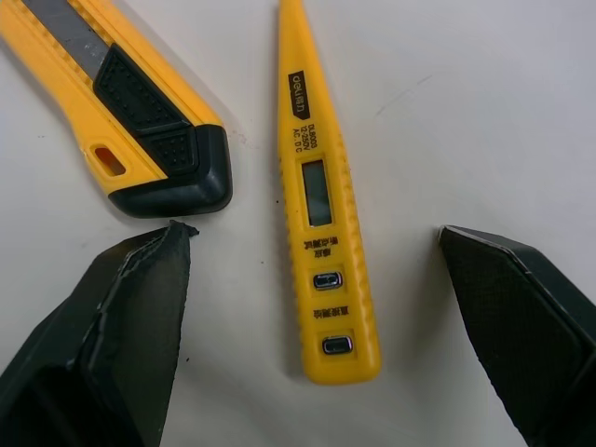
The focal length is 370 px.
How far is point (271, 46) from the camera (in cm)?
11.7
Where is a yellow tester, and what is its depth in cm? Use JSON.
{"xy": [340, 340], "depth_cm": 8.9}
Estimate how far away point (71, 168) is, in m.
0.113
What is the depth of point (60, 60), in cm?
10.4
